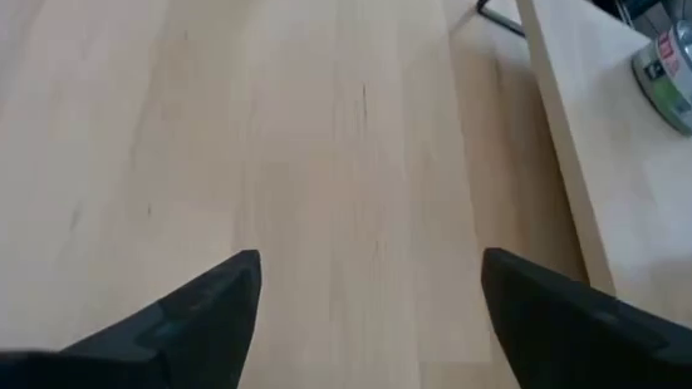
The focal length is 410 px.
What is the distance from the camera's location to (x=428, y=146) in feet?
0.828

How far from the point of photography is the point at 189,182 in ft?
0.553

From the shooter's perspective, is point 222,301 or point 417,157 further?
point 417,157

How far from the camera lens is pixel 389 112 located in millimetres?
248

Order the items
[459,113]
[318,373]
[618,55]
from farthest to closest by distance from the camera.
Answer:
1. [618,55]
2. [459,113]
3. [318,373]

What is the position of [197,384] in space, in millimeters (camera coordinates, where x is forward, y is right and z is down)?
(69, -26, 33)

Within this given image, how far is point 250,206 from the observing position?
0.583 feet

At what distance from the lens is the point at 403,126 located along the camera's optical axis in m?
0.249

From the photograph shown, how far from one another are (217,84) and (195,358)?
157mm

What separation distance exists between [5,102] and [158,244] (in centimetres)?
7.8

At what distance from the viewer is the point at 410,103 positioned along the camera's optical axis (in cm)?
26.1

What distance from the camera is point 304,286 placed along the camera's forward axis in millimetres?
174

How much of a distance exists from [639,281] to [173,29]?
0.899 feet

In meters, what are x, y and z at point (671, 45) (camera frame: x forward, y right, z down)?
(0.317, 0.243, -0.111)

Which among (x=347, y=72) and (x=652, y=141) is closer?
(x=347, y=72)

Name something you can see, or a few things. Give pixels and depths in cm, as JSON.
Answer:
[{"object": "table", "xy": [303, 180], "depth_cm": 19.7}]

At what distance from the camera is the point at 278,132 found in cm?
20.2

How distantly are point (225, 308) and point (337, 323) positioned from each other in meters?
0.102
